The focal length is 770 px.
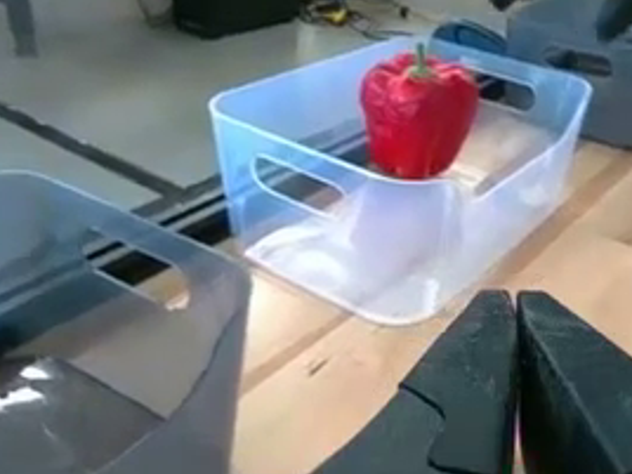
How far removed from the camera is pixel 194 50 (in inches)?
141.45

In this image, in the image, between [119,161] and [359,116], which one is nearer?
[359,116]

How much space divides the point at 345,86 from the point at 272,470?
245 mm

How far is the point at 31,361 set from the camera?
341mm

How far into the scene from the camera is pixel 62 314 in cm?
36.0

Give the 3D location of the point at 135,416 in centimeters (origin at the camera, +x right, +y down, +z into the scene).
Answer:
(-6.7, 6.8, 31.3)

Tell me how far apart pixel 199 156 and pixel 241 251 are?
2.282 metres

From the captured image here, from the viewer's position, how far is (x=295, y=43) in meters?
3.756

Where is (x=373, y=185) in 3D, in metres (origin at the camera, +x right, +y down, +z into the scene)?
(0.024, -0.021, 0.312)

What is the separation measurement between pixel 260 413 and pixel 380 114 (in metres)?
0.208

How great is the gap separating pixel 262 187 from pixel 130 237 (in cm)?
6.3

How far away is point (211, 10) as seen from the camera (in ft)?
11.999

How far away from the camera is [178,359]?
1.104ft

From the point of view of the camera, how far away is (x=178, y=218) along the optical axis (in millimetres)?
426

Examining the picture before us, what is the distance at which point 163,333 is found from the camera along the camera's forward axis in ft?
1.156

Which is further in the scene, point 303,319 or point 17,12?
point 17,12

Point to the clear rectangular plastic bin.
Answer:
(397,192)

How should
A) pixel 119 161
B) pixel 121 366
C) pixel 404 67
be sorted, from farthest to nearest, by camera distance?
1. pixel 119 161
2. pixel 404 67
3. pixel 121 366
